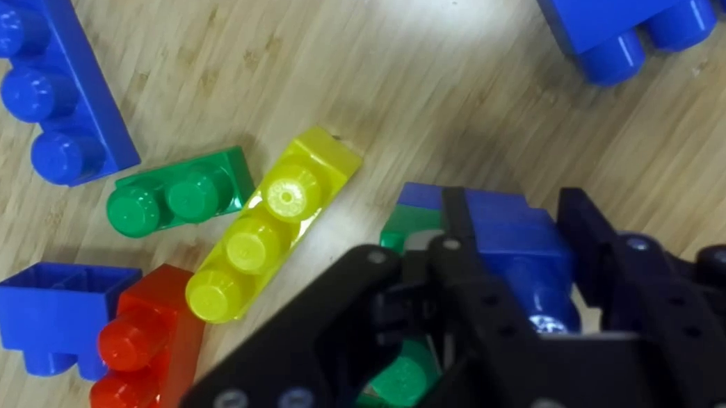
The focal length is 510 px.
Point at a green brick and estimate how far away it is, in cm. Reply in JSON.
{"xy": [176, 194], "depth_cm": 23.4}
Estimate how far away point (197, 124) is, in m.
0.265
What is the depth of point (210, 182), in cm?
23.6
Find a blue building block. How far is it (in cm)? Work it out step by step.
Position in the image: (55, 299)
Edge pixels: (60, 372), (67, 264)
Apparent span = sqrt((67 - 60)^2 + (372 - 264)^2) = 108 px
Physical span ≈ 5.8 cm
Distance from the camera = focal length * physical span / apparent span = 510 * 5.8 / 108 = 27.4 cm
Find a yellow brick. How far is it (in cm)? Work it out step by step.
Position in the image: (318, 163)
Edge pixels: (198, 316), (335, 140)
Apparent span = sqrt((335 - 198)^2 + (316 - 140)^2) = 223 px
Physical span ≈ 9.9 cm
Distance from the camera = focal length * physical span / apparent span = 510 * 9.9 / 223 = 22.6 cm
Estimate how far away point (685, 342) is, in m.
0.084
